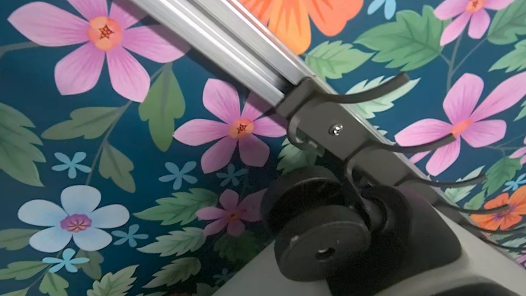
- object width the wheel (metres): 0.054
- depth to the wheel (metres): 0.189
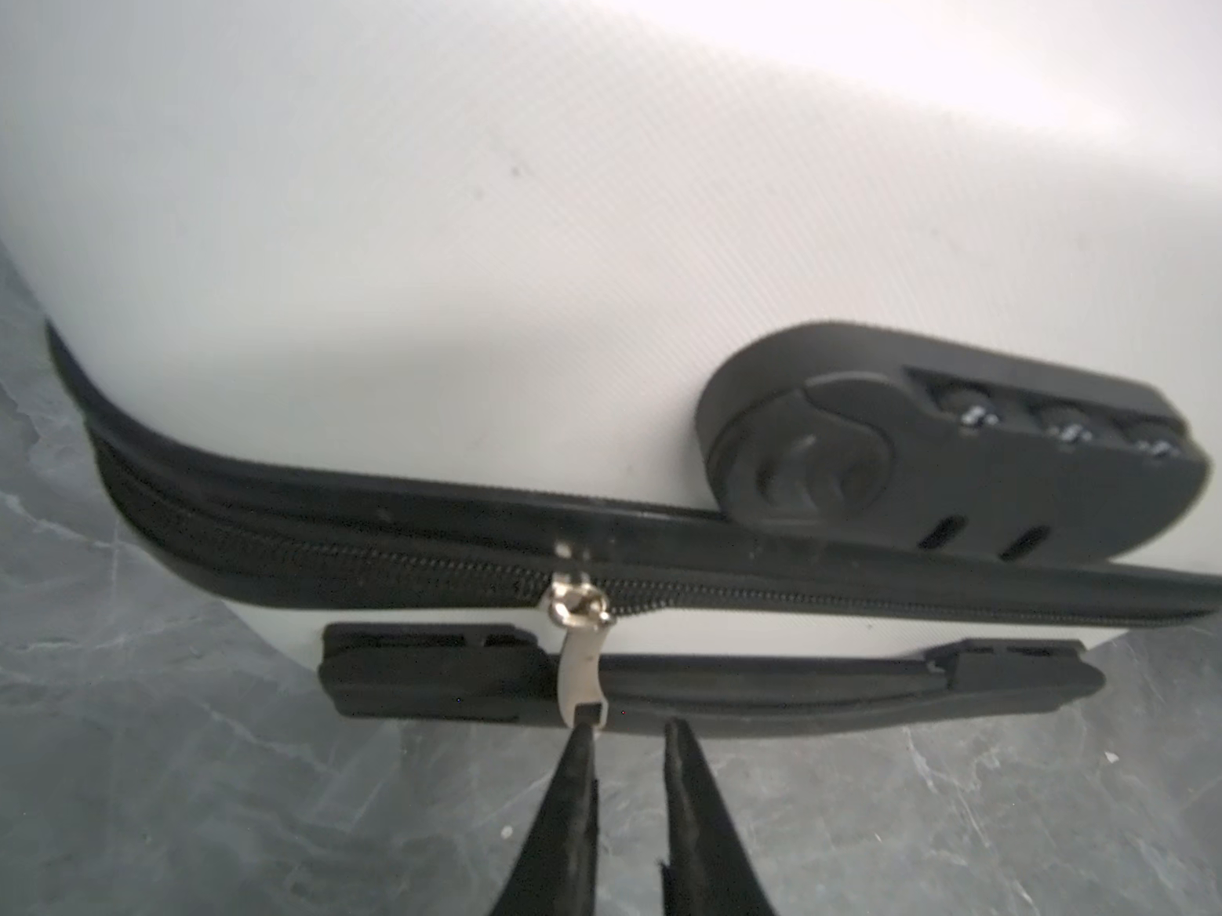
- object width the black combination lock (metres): 0.033
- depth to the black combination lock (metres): 0.076
